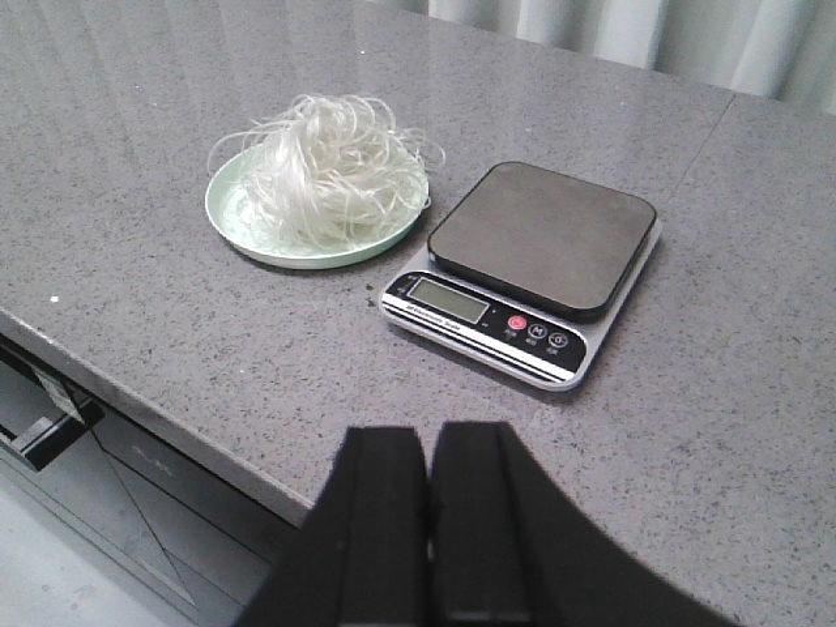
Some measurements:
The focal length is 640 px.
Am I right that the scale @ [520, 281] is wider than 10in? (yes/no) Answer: No
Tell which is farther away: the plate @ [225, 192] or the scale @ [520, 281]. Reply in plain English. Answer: Comparing the plate @ [225, 192] with the scale @ [520, 281], the object at greater depth is the plate.
